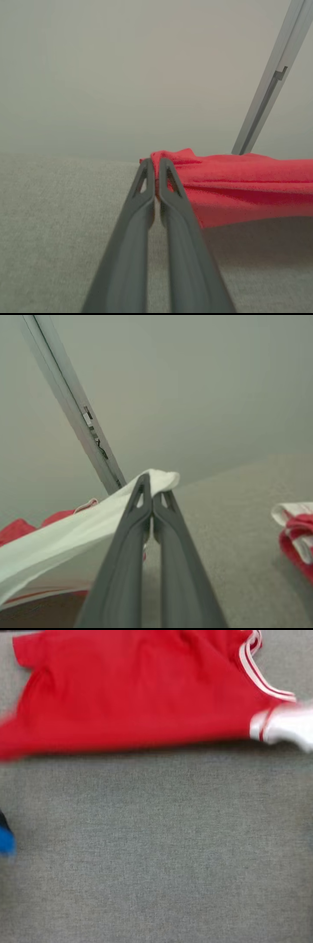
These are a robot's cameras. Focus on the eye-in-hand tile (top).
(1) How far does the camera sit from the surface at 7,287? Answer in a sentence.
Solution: Relative to the camera, the surface at 7,287 sits at a depth of 15.5 cm.
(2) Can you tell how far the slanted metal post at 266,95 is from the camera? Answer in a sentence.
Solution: The distance between the lens and the slanted metal post at 266,95 is 54.3 cm.
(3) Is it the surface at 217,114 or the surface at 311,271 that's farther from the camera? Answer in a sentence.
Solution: Measured from the camera, the farther of the surface at 217,114 and the surface at 311,271 is the surface at 217,114.
